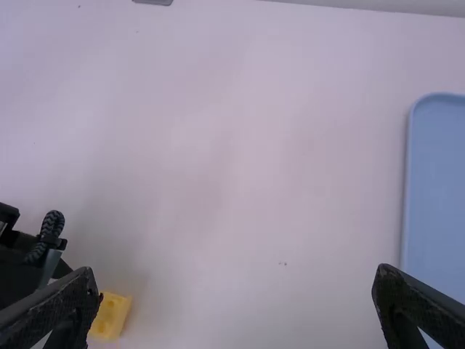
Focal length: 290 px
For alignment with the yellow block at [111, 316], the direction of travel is left.
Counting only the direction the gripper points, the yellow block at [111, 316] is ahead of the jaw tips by 0.082m.
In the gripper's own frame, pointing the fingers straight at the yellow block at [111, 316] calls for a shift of 0.097m left and 0.123m down.
